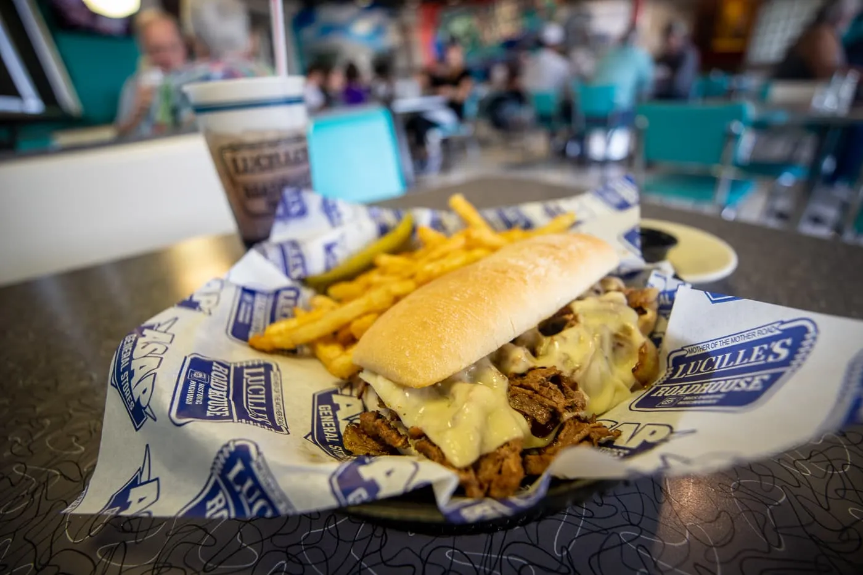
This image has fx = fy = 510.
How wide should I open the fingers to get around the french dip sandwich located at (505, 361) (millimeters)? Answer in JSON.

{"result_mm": 105}

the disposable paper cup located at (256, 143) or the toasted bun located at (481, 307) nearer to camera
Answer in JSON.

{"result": "toasted bun"}

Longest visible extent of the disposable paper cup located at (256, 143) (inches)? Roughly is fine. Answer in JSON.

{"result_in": 4}

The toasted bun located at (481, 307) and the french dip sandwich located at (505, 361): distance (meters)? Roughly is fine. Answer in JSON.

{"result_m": 0.03}

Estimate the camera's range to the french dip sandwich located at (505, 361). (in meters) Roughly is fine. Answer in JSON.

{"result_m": 0.27}

